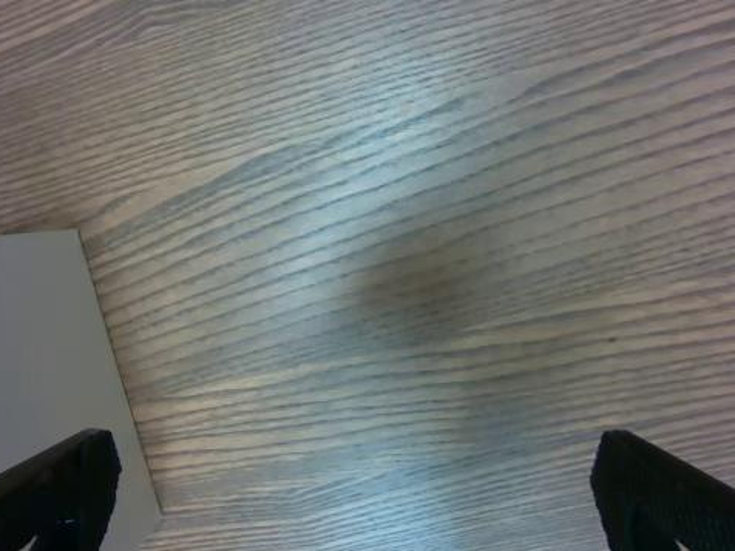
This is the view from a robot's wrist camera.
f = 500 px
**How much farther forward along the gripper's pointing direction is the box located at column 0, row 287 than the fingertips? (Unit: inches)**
around 5.1 in

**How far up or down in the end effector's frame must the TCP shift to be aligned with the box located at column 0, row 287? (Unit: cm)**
2.7 cm down

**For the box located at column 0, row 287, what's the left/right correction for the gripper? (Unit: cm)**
15.8 cm to the left

